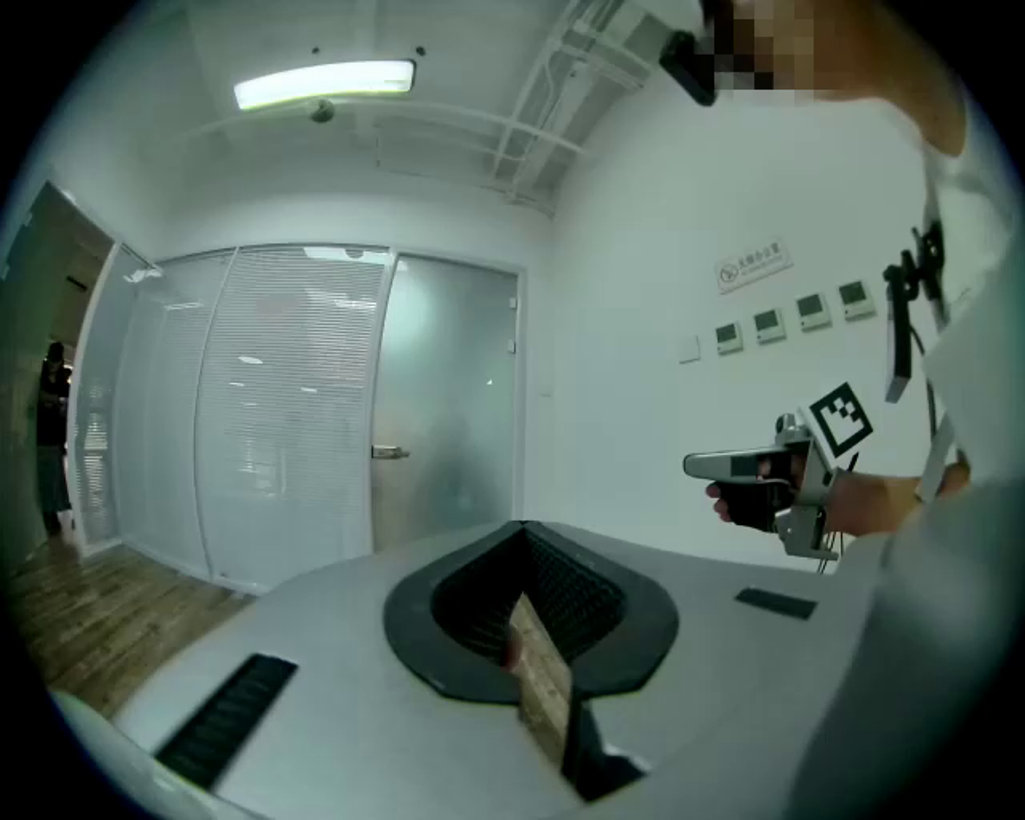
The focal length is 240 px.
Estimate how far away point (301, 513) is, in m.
1.031
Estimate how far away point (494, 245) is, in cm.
144.4
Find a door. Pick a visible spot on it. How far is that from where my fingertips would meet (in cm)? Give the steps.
Where the fingertips would meet: pixel (530, 519), depth ≈ 11.0 cm
Door: pixel (457, 417), depth ≈ 135.8 cm
Ahead = object depth − fingertip depth = 135.8 − 11.0 = 124.8 cm
Right of the fingertips ≈ -33.2 cm
Down from the fingertips ≈ -0.5 cm
Straight-line distance = √(ahead² + right² + down²) = √(124.8² + (-33.2)² + (-0.5)²) = 129.1 cm
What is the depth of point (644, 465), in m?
0.893
